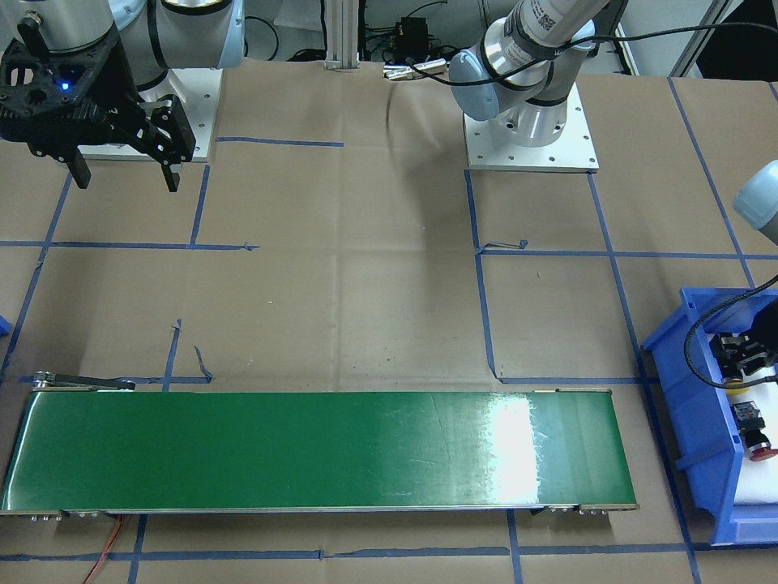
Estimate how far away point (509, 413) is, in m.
0.770
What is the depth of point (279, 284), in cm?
93.5
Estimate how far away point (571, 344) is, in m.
0.905
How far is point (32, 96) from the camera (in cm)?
41.6
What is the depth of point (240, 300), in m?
0.913
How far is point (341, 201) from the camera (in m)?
1.026
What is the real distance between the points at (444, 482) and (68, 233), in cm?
74.4
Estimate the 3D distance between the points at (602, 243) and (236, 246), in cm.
64.3
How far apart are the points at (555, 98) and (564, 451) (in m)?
0.625
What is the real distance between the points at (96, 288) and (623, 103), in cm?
109.0
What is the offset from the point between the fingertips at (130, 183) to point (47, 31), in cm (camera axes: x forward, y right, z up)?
-17.7, 1.8, 7.6
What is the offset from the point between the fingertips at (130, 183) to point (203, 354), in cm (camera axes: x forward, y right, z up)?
27.6, -1.2, -20.6
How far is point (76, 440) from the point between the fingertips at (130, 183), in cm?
35.3
